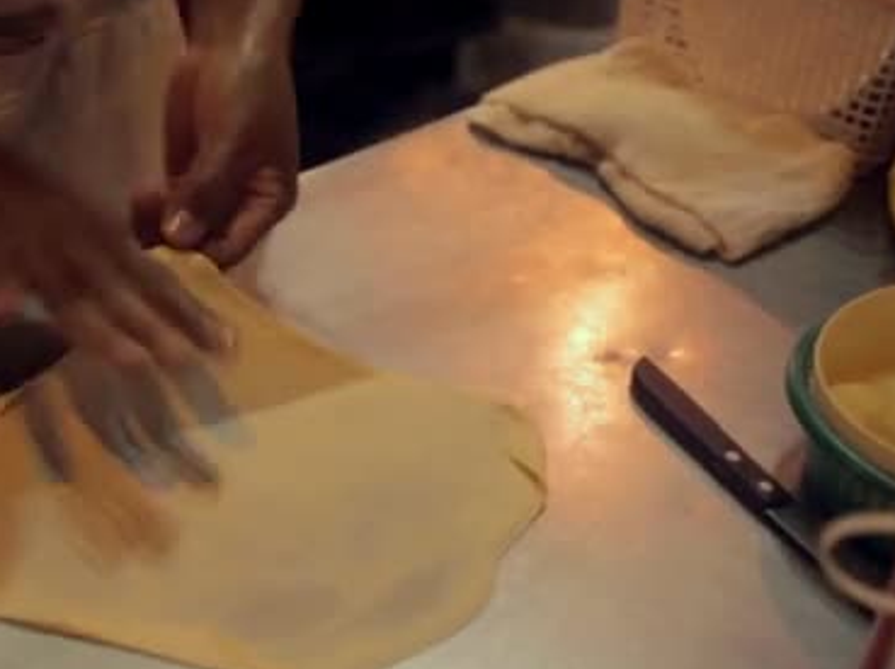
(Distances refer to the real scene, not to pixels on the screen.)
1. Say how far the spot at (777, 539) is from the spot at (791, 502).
24 mm
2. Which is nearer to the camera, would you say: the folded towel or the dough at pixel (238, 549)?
The dough
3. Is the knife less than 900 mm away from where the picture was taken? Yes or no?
No
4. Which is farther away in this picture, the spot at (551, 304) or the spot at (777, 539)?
The spot at (551, 304)
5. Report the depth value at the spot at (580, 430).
1204 mm
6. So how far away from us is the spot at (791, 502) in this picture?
1145 mm
